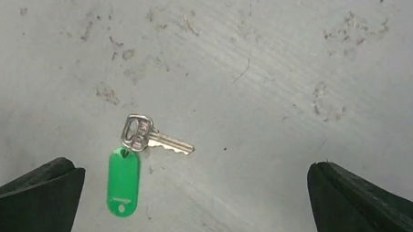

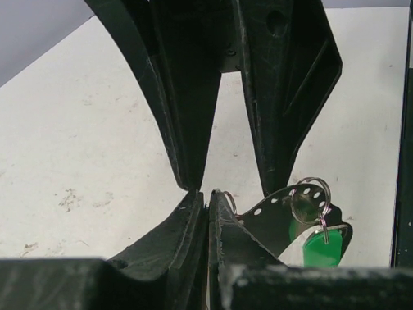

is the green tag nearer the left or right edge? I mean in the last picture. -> Right
